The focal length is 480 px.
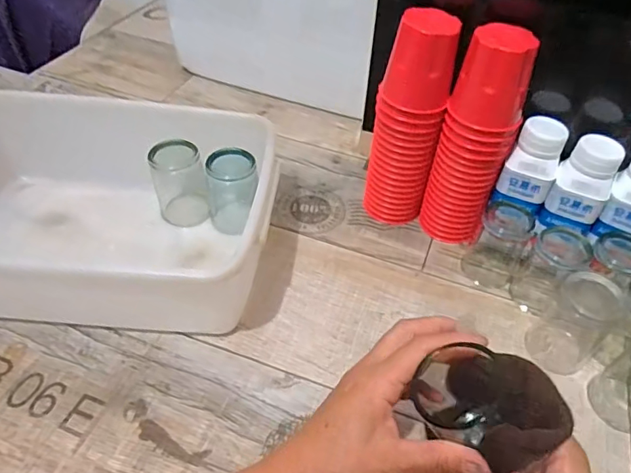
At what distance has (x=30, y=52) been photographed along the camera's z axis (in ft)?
2.961

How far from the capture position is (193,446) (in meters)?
0.356

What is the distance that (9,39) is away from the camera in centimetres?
89.2

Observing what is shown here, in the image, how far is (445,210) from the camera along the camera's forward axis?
1.610 ft

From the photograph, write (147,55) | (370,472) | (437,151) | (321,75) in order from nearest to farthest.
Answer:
(370,472), (437,151), (321,75), (147,55)

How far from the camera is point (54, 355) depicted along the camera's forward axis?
1.323 ft

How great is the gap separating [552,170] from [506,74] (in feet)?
0.360

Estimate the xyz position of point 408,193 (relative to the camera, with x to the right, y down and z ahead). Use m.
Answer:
(0.099, -0.045, 0.501)

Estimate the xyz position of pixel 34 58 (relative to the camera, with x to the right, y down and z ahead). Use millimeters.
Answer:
(-500, -318, 907)

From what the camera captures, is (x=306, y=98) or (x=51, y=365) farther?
(x=306, y=98)

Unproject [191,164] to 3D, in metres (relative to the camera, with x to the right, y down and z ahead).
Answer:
(-0.118, -0.069, 0.474)

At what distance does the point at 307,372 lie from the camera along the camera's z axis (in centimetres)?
40.3

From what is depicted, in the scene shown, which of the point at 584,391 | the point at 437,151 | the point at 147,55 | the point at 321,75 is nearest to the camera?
the point at 584,391

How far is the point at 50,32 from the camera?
0.884 m

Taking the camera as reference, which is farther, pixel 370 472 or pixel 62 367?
pixel 62 367

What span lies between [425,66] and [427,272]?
7.70 inches

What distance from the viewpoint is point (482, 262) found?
48.6 cm

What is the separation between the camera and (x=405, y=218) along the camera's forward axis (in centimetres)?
52.2

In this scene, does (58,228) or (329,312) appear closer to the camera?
(329,312)

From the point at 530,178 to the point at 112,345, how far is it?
39.5 cm

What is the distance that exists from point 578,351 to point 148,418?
1.204ft
